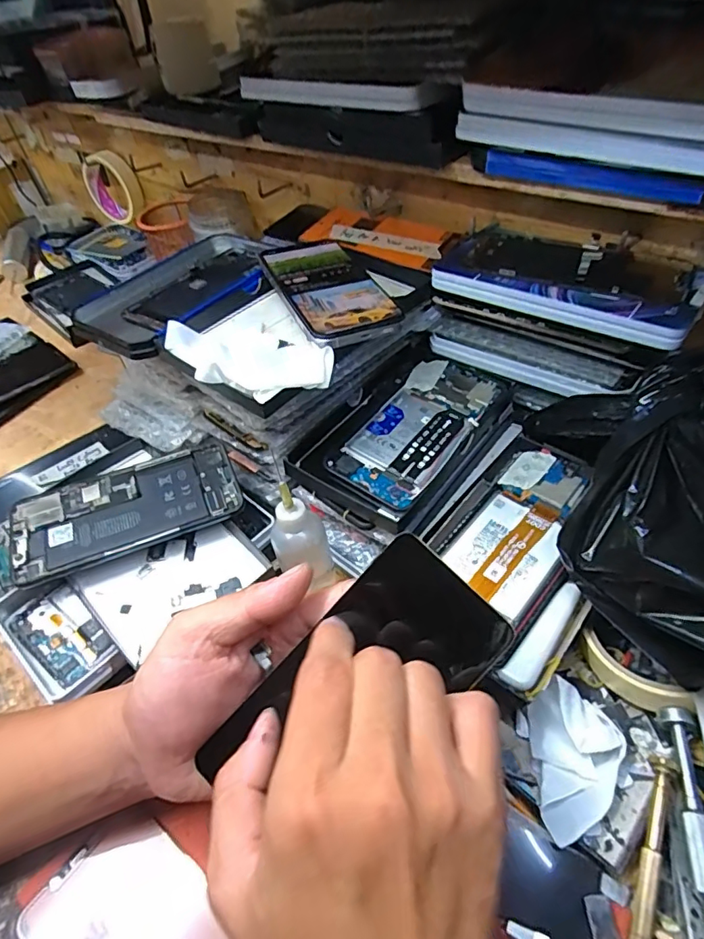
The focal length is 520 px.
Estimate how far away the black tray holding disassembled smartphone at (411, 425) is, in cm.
41.9
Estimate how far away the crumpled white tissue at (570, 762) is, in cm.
27.5
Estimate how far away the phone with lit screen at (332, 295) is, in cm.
40.1
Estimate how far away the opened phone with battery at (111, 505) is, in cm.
38.0
